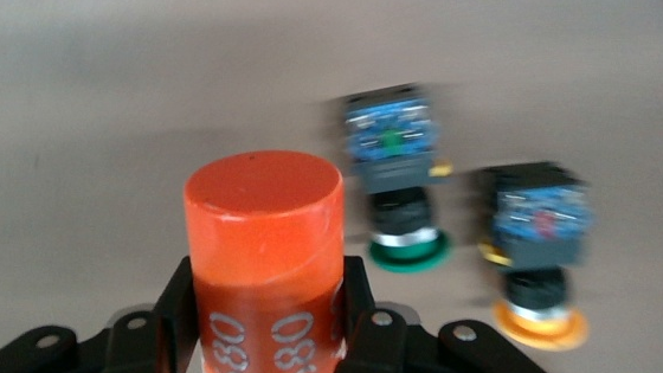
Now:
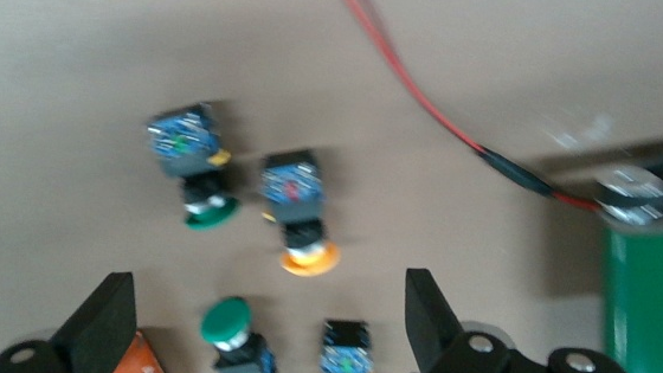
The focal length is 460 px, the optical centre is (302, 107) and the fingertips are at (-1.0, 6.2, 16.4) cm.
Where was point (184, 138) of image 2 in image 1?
[399, 135]
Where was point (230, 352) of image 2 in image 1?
out of view
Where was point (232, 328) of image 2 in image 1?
out of view
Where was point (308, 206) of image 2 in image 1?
[564, 248]
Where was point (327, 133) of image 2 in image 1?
[577, 143]
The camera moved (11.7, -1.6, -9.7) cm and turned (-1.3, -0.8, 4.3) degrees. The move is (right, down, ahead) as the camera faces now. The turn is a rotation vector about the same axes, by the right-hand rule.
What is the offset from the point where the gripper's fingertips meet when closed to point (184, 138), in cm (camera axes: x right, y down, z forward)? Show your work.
In image 1: (399, 135)
Lens distortion: small
Without the rotation = (399, 135) rotated by (1.3, 0.8, -4.3) degrees = (407, 117)
Shift in x = 407 - 184 = 223 px
Pixels from centre = 407 - 302 = 105 px
Depth = (focal length * move right - pixels from centre * move ahead) / shift = (460 * 11.7 - 105 * (-9.7)) / 223 = (5382 - (-1018.5)) / 223 = 6400.5 / 223 = 28.7 cm
Right of the camera = (x - centre x) * depth / focal length = (184 - 302) * 28.7 / 460 = -7.4 cm
Down from the camera = (y - centre y) * depth / focal length = (138 - 107) * 28.7 / 460 = 1.9 cm
From the fingertips = (right, down, depth) - fingertips = (-7.4, 1.9, 28.7) - (-1.0, 6.2, 16.4) = (-6.4, -4.3, 12.3) cm
If I closed now, would that point be between the fingertips? no
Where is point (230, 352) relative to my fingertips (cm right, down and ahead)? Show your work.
In image 1: out of view, so can't triangulate
Depth by eye ≈ 33.1 cm
Right of the camera ≈ -5.2 cm
Down from the camera ≈ 17.8 cm
From the fingertips = (right, down, depth) - fingertips = (-5.2, 17.8, 33.1) - (-1.0, 6.2, 16.4) = (-4.2, 11.6, 16.7) cm
If I closed now, would that point be between the fingertips? no
